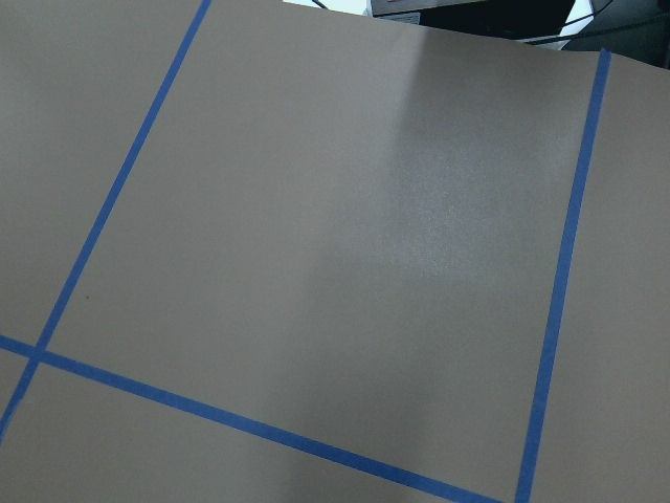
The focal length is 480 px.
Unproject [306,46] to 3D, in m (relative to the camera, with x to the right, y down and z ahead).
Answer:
(-0.029, -0.203, 0.483)

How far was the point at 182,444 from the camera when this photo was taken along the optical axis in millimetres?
376

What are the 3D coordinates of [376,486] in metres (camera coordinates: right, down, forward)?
(0.030, 0.175, 0.357)

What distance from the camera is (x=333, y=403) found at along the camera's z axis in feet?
1.236

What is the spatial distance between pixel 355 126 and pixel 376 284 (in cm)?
15.3

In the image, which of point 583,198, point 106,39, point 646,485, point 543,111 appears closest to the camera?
point 646,485

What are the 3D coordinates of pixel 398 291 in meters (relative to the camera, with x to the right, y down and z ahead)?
(0.052, 0.035, 0.400)

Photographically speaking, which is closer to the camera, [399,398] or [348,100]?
[399,398]

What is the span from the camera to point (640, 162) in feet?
1.370

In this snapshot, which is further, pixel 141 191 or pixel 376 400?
pixel 141 191

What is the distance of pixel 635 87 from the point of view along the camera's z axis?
1.445ft

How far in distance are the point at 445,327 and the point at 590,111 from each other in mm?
241

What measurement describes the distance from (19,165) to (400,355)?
0.403 metres

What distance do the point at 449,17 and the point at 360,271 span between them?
333mm

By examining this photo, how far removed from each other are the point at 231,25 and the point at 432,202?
28.1 centimetres

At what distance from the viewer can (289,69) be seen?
18.76 inches

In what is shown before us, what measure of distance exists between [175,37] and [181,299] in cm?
27.9

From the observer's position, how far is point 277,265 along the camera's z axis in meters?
0.415

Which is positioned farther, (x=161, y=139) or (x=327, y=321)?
(x=161, y=139)

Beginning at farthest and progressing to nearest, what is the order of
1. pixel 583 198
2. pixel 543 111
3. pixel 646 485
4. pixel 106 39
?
pixel 106 39, pixel 543 111, pixel 583 198, pixel 646 485

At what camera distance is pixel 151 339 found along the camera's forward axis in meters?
0.404

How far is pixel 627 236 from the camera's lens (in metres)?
0.399

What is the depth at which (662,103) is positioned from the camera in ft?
1.423
